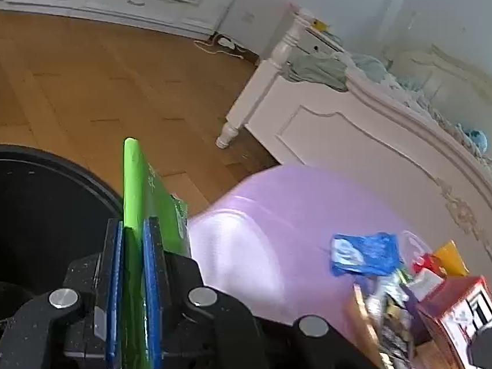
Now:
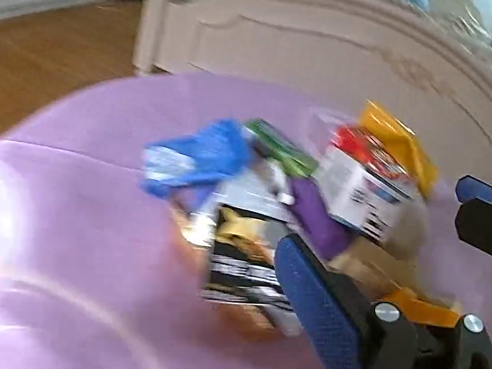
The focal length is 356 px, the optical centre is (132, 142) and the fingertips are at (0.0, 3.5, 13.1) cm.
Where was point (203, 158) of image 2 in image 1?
[369, 256]
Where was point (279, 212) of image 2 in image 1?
[403, 305]
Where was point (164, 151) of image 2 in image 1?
[344, 242]
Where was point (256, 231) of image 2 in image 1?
[398, 314]
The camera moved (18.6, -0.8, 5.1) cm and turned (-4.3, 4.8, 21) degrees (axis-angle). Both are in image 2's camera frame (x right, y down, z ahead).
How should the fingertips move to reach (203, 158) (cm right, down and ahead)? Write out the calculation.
Match in image 1: (369, 256)
Lens distortion: too large to triangulate
Depth by eye: about 26.5 cm
Right of the camera = (x - centre x) * depth / focal length = (203 - 132) * 26.5 / 356 = 5.3 cm
Down from the camera = (y - centre y) * depth / focal length = (158 - 142) * 26.5 / 356 = 1.2 cm
From the fingertips = (right, down, depth) - fingertips = (5.3, 1.2, 26.5) - (0.0, 3.5, 13.1) = (5.3, -2.3, 13.4) cm
Would closing now pinch that exact spot? no
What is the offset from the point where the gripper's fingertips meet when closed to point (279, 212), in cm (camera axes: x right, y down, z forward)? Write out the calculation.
Match in image 1: (403, 305)
Lens distortion: too large to triangulate
Depth by eye: about 23.7 cm
Right of the camera: about 10.5 cm
Down from the camera: about 5.0 cm
From the fingertips = (right, down, depth) - fingertips = (10.5, 5.0, 23.7) - (0.0, 3.5, 13.1) = (10.5, 1.5, 10.6) cm
Would closing now pinch that exact spot? no
